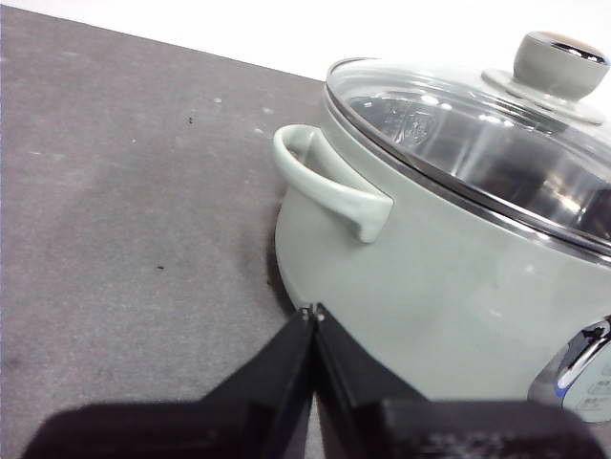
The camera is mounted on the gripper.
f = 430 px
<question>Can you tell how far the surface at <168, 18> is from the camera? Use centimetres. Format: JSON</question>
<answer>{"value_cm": 68.1}</answer>
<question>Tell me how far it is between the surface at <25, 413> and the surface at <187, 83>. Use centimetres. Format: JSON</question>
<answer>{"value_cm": 47.0}</answer>
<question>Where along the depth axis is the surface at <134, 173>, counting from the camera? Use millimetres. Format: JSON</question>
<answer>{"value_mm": 369}</answer>
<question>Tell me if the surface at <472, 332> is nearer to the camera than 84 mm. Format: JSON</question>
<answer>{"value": false}</answer>
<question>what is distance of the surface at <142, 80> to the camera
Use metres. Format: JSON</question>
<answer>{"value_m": 0.538}</answer>
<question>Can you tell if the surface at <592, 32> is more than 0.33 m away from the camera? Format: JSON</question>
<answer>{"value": true}</answer>
